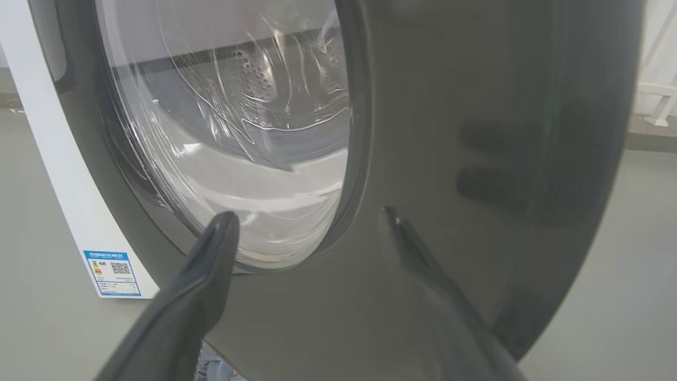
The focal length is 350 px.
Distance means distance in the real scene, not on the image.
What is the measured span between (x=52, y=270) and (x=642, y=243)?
132.3 centimetres

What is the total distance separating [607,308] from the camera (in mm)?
742

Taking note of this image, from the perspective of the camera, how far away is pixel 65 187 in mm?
449

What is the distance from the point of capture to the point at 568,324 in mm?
695

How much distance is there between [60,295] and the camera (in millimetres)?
589

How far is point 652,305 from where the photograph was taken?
0.763m

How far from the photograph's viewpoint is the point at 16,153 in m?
0.894

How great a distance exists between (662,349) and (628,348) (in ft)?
0.232

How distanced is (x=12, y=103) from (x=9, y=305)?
805mm

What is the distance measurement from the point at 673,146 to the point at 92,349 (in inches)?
72.74

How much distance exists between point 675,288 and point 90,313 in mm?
1172

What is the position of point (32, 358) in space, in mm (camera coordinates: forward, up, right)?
(505, -249, -451)

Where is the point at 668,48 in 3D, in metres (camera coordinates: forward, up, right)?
(1.219, 0.496, 1.154)

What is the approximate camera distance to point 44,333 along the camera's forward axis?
1.760 feet

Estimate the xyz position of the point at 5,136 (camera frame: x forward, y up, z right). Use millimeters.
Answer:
(954, 156, -981)

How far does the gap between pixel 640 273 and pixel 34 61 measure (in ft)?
3.847

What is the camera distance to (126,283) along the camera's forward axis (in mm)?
560

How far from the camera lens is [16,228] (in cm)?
68.7
